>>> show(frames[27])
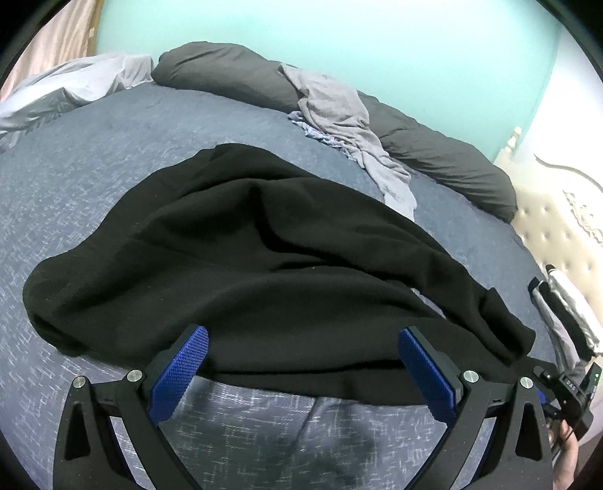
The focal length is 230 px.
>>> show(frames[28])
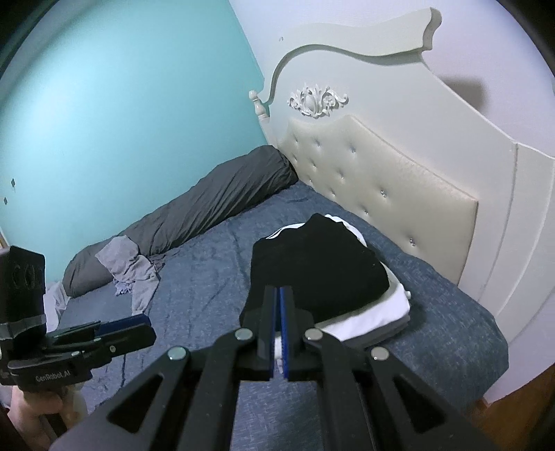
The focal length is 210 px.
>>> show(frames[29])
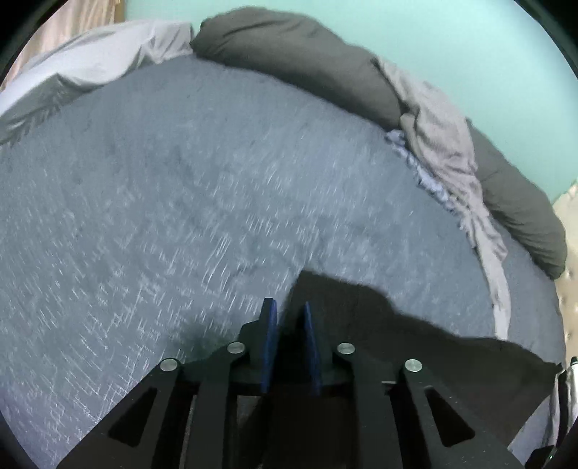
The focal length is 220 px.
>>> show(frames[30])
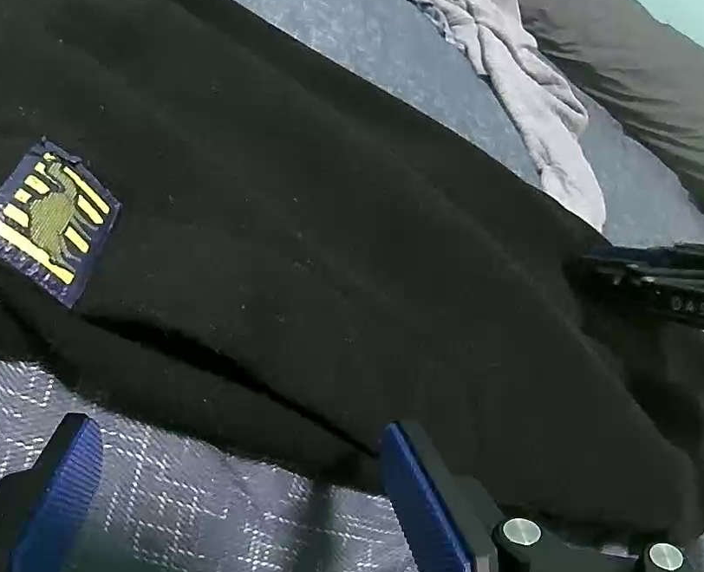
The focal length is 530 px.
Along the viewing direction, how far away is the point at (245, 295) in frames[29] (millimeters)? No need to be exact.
168 millimetres
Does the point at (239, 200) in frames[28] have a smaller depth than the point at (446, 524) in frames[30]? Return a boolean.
false
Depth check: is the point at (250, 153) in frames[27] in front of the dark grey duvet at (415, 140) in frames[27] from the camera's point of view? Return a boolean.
true
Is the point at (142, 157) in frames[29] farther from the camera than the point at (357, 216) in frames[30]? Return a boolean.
true
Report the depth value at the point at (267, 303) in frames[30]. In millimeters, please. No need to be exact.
132 millimetres
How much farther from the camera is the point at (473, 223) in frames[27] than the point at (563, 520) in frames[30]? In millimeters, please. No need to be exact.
504 millimetres
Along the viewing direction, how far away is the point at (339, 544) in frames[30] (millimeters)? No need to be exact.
148 millimetres
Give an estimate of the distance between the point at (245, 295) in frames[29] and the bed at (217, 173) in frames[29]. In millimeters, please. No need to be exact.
146 millimetres
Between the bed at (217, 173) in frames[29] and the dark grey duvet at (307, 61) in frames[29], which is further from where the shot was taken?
the dark grey duvet
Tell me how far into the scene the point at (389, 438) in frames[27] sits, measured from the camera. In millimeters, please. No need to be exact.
150 millimetres
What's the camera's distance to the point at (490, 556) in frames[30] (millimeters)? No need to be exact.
74 millimetres
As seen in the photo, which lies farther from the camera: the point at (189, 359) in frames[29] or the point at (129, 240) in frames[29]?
the point at (129, 240) in frames[29]
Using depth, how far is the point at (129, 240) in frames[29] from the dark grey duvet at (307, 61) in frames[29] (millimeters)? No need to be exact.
555 millimetres
